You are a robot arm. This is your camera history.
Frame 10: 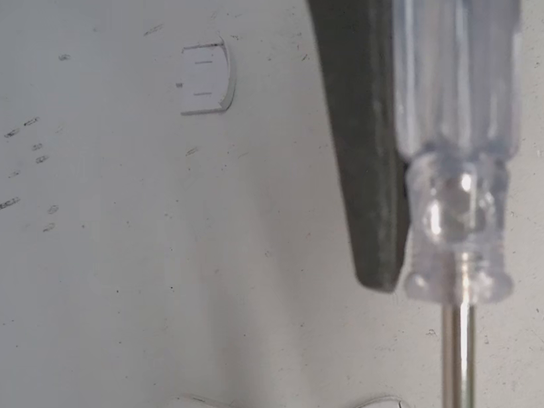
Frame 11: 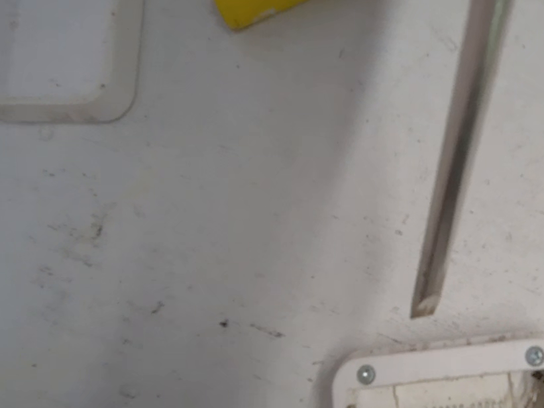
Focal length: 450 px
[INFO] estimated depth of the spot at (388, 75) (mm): 123
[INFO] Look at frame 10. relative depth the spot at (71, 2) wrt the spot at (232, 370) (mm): 141
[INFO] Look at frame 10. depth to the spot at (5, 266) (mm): 446
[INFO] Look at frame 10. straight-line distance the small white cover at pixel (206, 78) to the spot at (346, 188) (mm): 348
